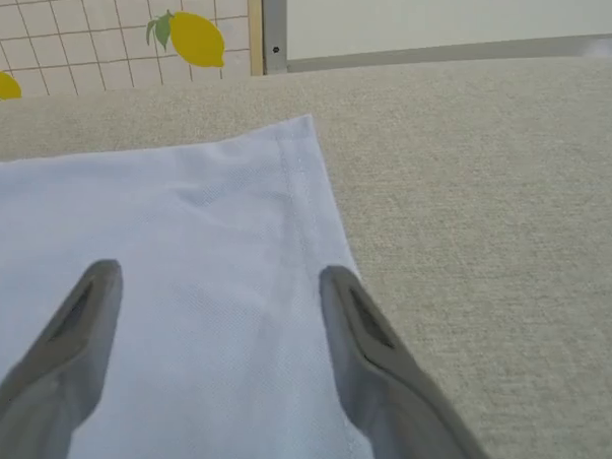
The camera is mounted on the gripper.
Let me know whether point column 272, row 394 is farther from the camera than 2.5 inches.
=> yes
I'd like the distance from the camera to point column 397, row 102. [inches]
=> Somewhere near 11.6 inches.
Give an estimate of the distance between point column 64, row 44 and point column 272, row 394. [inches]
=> approx 30.4 inches
